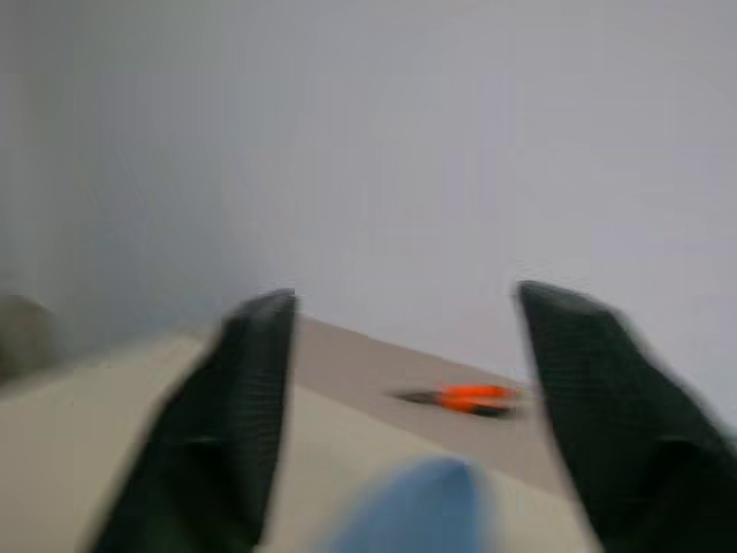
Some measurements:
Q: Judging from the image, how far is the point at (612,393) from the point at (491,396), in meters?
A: about 0.517 m
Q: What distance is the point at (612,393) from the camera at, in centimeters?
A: about 6.5 cm
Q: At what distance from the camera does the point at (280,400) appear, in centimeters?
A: about 8.4 cm
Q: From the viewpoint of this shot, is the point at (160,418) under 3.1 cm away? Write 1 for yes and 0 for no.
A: 0
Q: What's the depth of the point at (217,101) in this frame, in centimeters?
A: about 83.7 cm
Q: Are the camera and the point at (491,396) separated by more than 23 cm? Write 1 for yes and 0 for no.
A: 1
